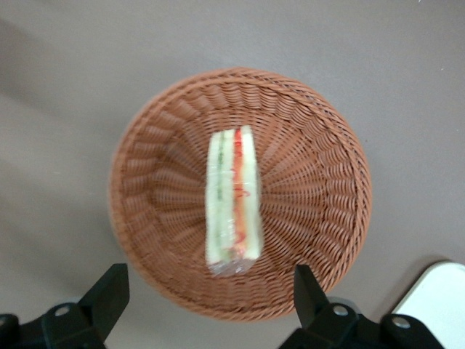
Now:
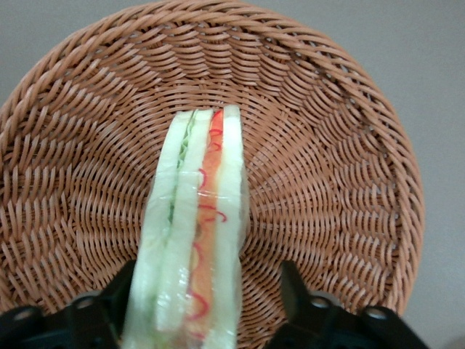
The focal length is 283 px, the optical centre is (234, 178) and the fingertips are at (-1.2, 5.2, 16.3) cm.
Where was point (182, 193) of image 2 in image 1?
[224, 183]
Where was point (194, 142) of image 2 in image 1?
[226, 152]
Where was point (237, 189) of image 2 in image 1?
[253, 177]
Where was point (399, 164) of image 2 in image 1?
[350, 150]
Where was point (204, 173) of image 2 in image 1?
[234, 171]
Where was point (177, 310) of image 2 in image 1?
[229, 239]
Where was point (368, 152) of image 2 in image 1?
[333, 143]
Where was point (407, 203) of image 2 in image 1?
[358, 173]
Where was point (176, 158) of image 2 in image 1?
[217, 163]
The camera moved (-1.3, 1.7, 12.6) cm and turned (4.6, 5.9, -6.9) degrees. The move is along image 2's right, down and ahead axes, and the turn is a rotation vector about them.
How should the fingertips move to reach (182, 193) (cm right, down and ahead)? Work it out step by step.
Same point in image 1: (224, 183)
Lens distortion: small, but the point shifts too little to triangulate reliably
Depth ~ 15.1 cm
Right of the camera = (x - centre x) * depth / focal length = (182 - 234) * 15.1 / 283 = -2.8 cm
Down from the camera = (y - centre y) * depth / focal length = (193 - 178) * 15.1 / 283 = 0.8 cm
Offset = (right, down, depth) - fingertips = (-2.8, 0.8, 15.1) - (-1.2, 5.2, 16.3) = (-1.6, -4.4, -1.2) cm
If I closed now, would that point be between the fingertips? no
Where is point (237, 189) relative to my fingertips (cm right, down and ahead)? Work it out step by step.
Same point in image 1: (253, 177)
Lens distortion: small
With the camera's turn undone = (253, 177) rotated by (-4.6, -5.9, 6.9) degrees = (223, 200)
Shift in x = 223 - 237 = -14 px
Pixels from centre = 223 - 234 = -11 px
Depth = (focal length * move right - pixels from centre * move ahead) / shift = (283 * (-1.3) - (-11) * 12.6) / (-14) = (-367.9 - (-138.6)) / (-14) = -229.3 / (-14) = 16.4 cm
Right of the camera = (x - centre x) * depth / focal length = (237 - 234) * 16.4 / 283 = 0.2 cm
Down from the camera = (y - centre y) * depth / focal length = (189 - 178) * 16.4 / 283 = 0.6 cm
Offset = (right, down, depth) - fingertips = (0.2, 0.6, 16.4) - (-1.2, 5.2, 16.3) = (1.4, -4.6, 0.1) cm
If I closed now, would that point be between the fingertips? no
